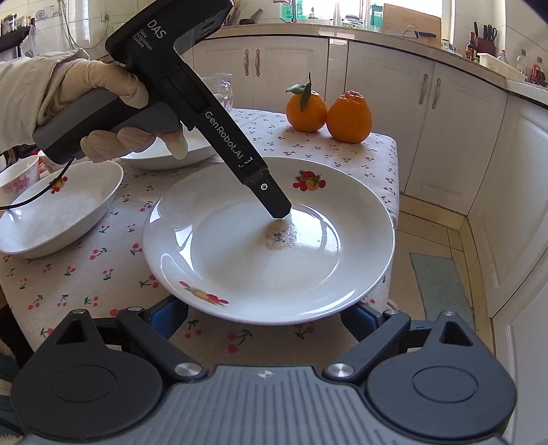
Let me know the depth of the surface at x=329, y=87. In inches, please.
About 41.0 in from the camera.

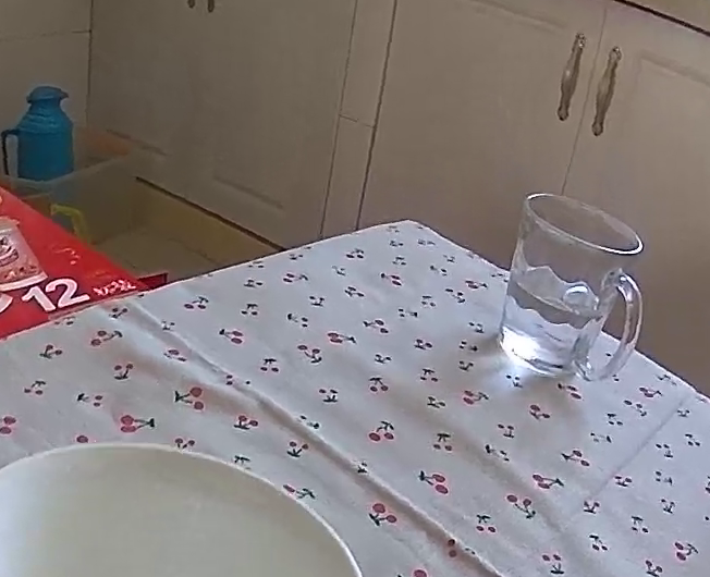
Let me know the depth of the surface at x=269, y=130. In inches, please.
About 64.4 in from the camera.

